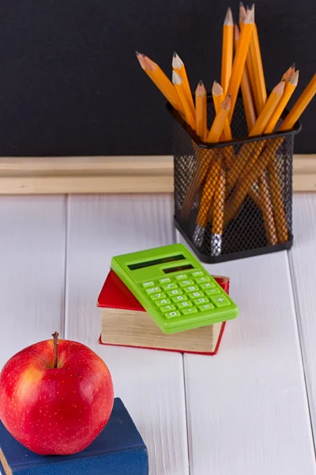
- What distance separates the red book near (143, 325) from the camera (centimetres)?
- 110.6 cm
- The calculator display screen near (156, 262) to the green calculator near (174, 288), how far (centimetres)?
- 4.5 cm
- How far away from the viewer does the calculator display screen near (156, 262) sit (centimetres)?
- 114.8 cm
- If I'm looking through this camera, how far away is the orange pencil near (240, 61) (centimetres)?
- 115.1 cm
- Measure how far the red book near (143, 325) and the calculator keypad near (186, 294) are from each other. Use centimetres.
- 3.9 cm
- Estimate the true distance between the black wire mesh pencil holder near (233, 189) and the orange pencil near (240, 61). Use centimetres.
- 10.6 cm
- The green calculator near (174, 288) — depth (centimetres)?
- 110.9 cm
